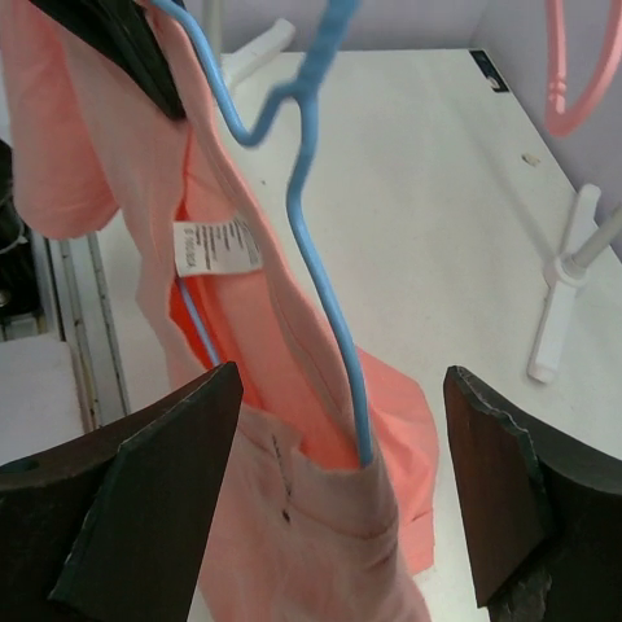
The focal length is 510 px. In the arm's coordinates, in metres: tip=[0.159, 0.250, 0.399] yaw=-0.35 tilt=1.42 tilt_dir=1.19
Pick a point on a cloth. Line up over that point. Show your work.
Cloth: pixel (287, 465)
Where the gripper would land: (334, 388)
Error right in the picture ≈ -0.009 m
Error up in the picture ≈ -0.017 m
Picture right, in the arm's axes = (cos(yaw), sin(yaw)) = (cos(-0.35), sin(-0.35)) = (0.939, -0.343)
Picture up, in the arm's axes = (-sin(yaw), cos(yaw)) = (0.343, 0.939)
Move = error right · picture right + error up · picture up = -0.009 · (0.939, -0.343) + (-0.017) · (0.343, 0.939) = (-0.014, -0.013) m
Goal = tip + move = (0.159, 0.250) + (-0.014, -0.013) = (0.145, 0.237) m
Distance to move = √((-0.014)² + (-0.013)²) = 0.019 m
Lined up to begin with (within 0.02 m)? 0.019 < 0.02, so yes
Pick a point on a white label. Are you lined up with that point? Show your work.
White label: pixel (209, 249)
Where the gripper would land: (334, 388)
Error right in the picture ≈ -0.047 m
Error up in the picture ≈ 0.062 m
Picture right, in the arm's axes = (cos(yaw), sin(yaw)) = (cos(-0.35), sin(-0.35)) = (0.939, -0.343)
Picture up, in the arm's axes = (-sin(yaw), cos(yaw)) = (0.343, 0.939)
Move = error right · picture right + error up · picture up = -0.047 · (0.939, -0.343) + 0.062 · (0.343, 0.939) = (-0.023, 0.074) m
Goal = tip + move = (0.159, 0.250) + (-0.023, 0.074) = (0.136, 0.324) m
Distance to move = √((-0.023)² + 0.074²) = 0.077 m
Lined up (within 0.02 m)? 0.077 ≥ 0.02, so no
